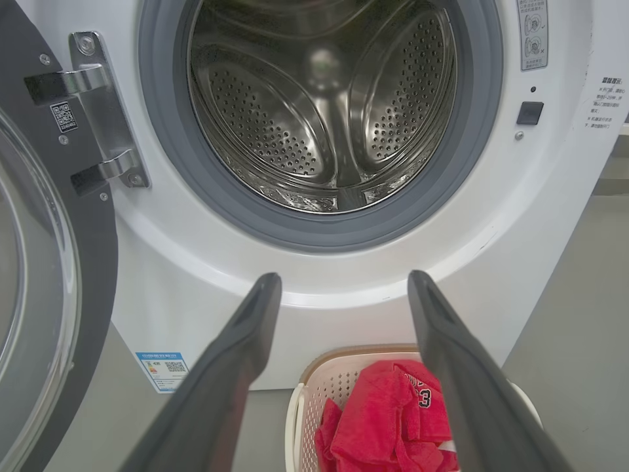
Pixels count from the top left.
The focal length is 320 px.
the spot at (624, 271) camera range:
74.6 cm
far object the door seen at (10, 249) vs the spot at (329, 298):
the spot at (329, 298)
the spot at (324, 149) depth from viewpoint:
69.0 cm
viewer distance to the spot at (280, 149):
65.5 cm
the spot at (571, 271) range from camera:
76.2 cm
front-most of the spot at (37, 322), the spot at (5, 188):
the spot at (5, 188)
